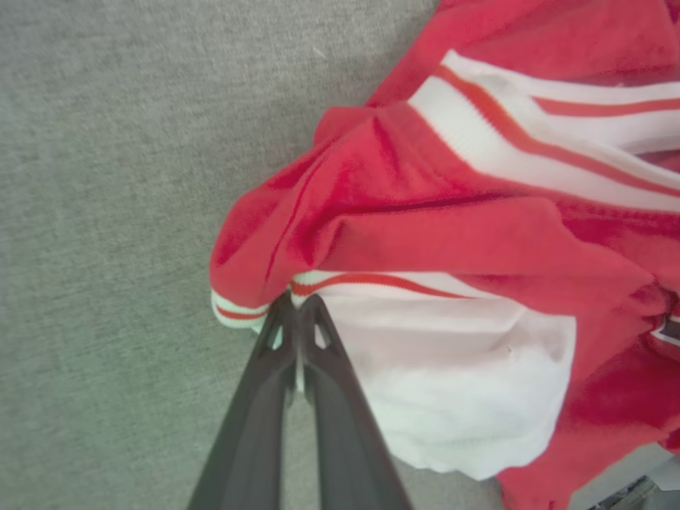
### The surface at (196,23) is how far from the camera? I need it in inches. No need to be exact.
4 inches

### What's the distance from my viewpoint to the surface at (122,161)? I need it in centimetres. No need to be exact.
10 centimetres

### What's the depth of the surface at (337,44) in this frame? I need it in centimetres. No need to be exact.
12 centimetres

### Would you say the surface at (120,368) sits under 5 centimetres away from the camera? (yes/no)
no

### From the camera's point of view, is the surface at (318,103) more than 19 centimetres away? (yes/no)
no

